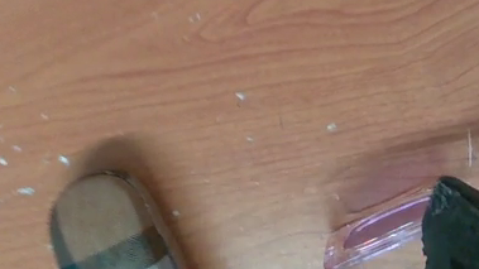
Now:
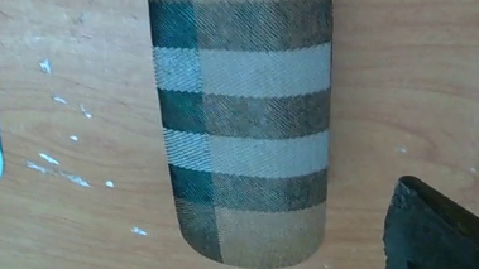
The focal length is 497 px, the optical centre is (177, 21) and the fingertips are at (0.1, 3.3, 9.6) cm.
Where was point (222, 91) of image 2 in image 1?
out of view
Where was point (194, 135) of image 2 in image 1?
out of view
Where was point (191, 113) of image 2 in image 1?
out of view
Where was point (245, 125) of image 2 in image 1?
out of view
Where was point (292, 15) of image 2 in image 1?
[122, 253]
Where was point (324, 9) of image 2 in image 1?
[141, 243]
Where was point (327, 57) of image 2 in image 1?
out of view
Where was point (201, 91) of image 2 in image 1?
out of view
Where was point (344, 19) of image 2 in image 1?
[199, 243]
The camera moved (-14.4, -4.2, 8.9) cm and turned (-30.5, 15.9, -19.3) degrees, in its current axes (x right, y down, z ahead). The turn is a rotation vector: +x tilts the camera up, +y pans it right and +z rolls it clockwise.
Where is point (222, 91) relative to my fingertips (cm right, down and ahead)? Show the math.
Match in image 1: out of view, so can't triangulate
Estimated depth ~ 16.7 cm
Right of the camera = (x - centre x) * depth / focal length = (222 - 177) * 16.7 / 497 = 1.5 cm
Down from the camera = (y - centre y) * depth / focal length = (91 - 21) * 16.7 / 497 = 2.4 cm
Offset = (right, down, depth) - fingertips = (1.5, 2.4, 16.7) - (0.1, 3.3, 9.6) = (1.4, -0.9, 7.1) cm
Would closing now pinch that exact spot? no
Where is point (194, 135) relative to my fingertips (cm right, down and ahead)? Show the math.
Match in image 1: out of view, so can't triangulate
Estimated depth ~ 17.8 cm
Right of the camera = (x - centre x) * depth / focal length = (194 - 177) * 17.8 / 497 = 0.6 cm
Down from the camera = (y - centre y) * depth / focal length = (135 - 21) * 17.8 / 497 = 4.1 cm
Offset = (right, down, depth) - fingertips = (0.6, 4.1, 17.8) - (0.1, 3.3, 9.6) = (0.5, 0.8, 8.2) cm
Would closing now pinch that exact spot? no
